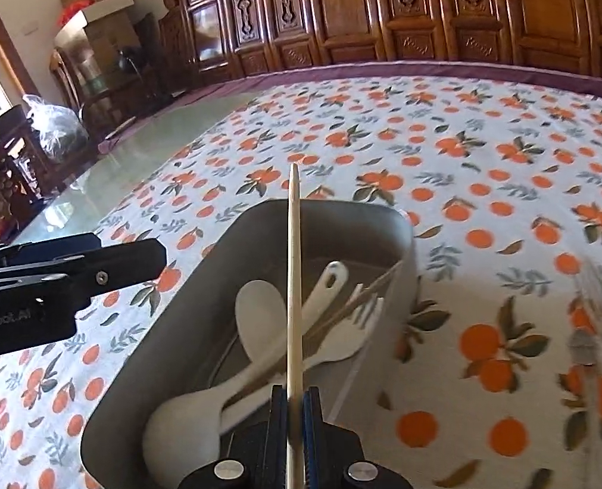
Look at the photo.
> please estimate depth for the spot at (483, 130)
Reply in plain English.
Somewhere near 38.0 centimetres.
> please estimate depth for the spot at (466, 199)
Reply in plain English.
Somewhere near 29.1 centimetres.
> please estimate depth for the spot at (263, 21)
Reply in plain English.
Somewhere near 136.0 centimetres.
